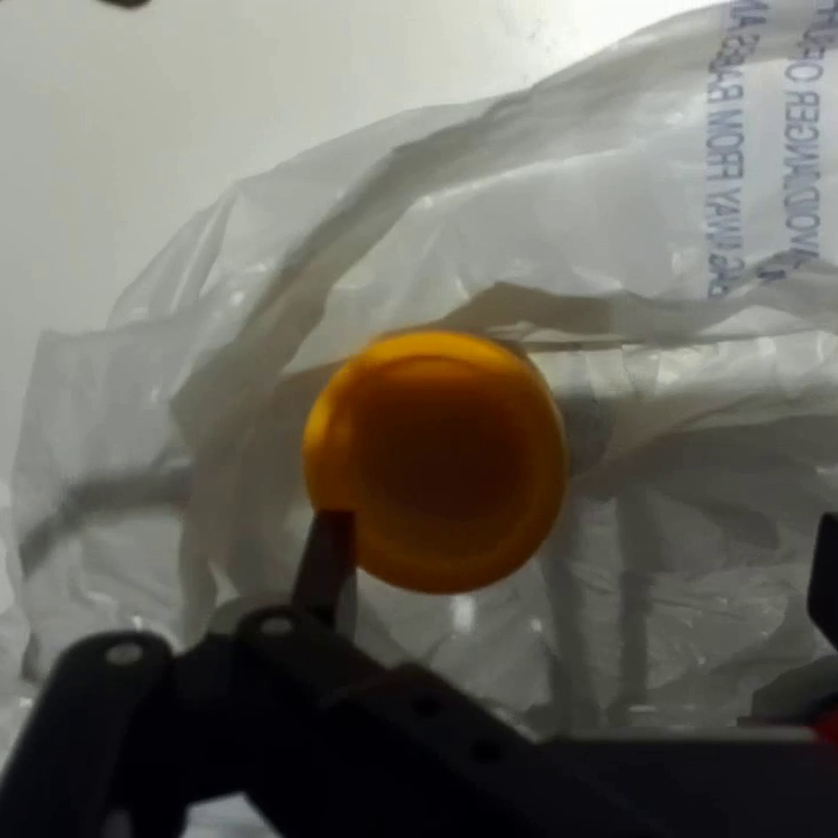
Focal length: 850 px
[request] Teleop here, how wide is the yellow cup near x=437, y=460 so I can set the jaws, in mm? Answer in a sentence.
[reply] To grasp the yellow cup near x=437, y=460, the gripper must open about 49mm.
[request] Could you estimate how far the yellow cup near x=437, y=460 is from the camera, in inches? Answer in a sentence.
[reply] The depth of the yellow cup near x=437, y=460 is 6.2in.
